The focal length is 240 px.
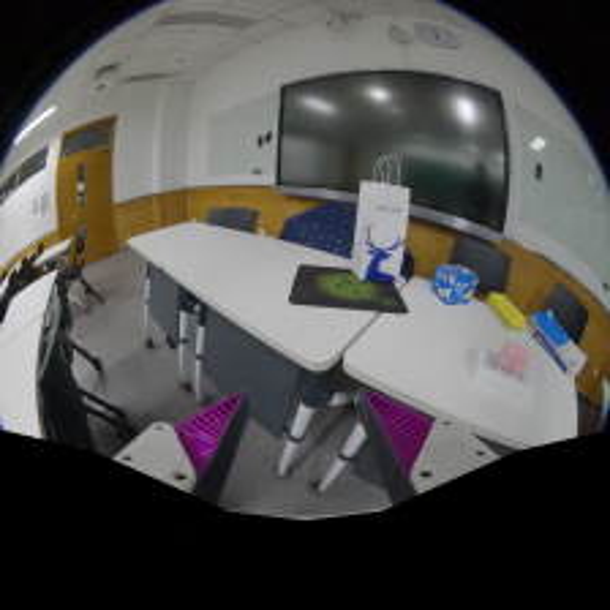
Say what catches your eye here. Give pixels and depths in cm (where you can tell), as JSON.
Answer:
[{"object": "white table", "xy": [246, 268], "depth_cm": 74.6}, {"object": "large dark screen", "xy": [390, 137], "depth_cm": 126.4}, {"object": "dark mat", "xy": [349, 287], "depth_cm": 64.9}, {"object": "white-and-blue paper bag", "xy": [382, 224], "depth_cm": 61.2}, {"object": "wooden door", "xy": [91, 191]}]

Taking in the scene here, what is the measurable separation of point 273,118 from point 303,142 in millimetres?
606

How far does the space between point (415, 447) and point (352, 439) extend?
63.2 cm

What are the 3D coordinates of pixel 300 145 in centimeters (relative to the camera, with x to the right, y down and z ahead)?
(-3.7, -135.7, 171.5)

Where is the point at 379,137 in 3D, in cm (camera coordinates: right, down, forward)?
(52.6, -117.3, 131.0)

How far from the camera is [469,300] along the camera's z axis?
614 mm

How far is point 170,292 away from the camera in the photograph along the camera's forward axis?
1066 mm

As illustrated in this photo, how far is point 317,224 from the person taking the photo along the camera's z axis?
1367 millimetres

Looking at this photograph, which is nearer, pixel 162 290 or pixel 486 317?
pixel 486 317

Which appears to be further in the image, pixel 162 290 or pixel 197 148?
pixel 197 148

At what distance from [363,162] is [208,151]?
7.675 feet

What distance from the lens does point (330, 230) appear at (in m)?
1.33

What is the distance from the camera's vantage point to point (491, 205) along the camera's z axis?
105.4 centimetres

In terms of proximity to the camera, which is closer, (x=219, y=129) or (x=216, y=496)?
(x=216, y=496)

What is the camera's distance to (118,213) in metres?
2.68

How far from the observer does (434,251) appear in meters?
1.53

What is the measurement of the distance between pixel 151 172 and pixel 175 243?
10.393 feet

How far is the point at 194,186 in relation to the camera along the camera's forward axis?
3.06m
